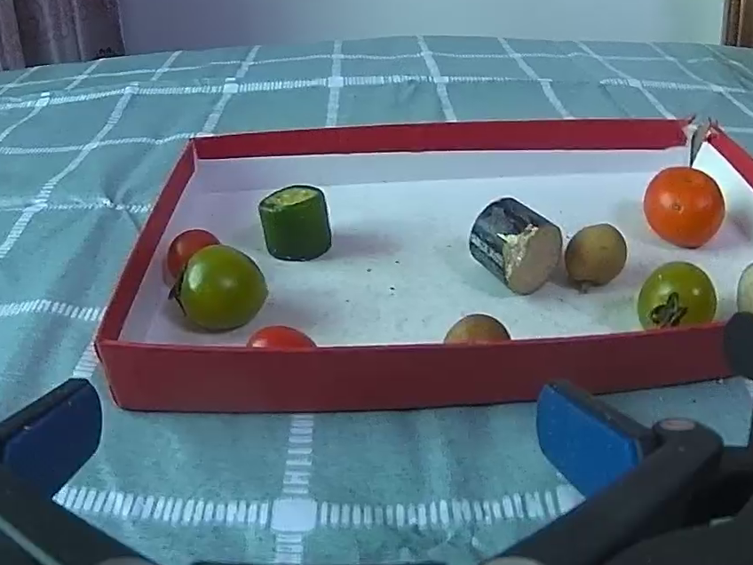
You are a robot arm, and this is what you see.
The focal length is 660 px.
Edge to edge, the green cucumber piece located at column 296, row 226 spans 1.2 inches.
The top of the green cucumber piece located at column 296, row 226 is 1.3 inches above the table.
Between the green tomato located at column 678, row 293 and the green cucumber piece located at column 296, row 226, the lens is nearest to the green tomato.
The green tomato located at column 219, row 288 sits 10.3 inches from the camera.
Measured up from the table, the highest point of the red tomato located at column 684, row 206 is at 1.4 inches.
